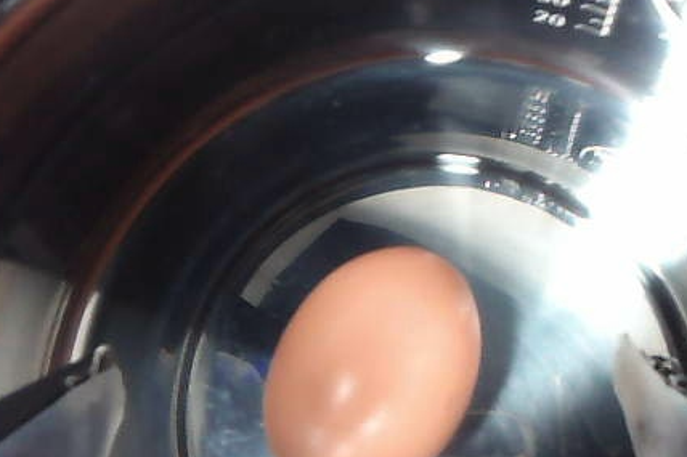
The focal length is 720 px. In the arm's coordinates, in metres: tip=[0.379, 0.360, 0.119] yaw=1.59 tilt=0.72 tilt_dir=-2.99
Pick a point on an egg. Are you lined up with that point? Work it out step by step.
Egg: pixel (374, 374)
Where the gripper would land if lowered straight down: (379, 374)
Offset right in the picture ~ -0.001 m
Offset up in the picture ~ 0.000 m
Picture right, in the arm's axes = (cos(yaw), sin(yaw)) = (cos(1.59), sin(1.59)) = (-0.019, 1.000)
Picture up, in the arm's axes = (-sin(yaw), cos(yaw)) = (-1.000, -0.019)
Move = offset right * picture right + offset up * picture up = -0.001 * (-0.019, 1.000) + 0.000 * (-1.000, -0.019) = (0.000, -0.001) m
Target = tip + move = (0.379, 0.360) + (0.000, -0.001) = (0.379, 0.359) m
Distance to move = sqrt(0.000**2 + (-0.001)**2) = 0.001 m
Lined up (within 0.02 m)? 0.001 < 0.02, so yes
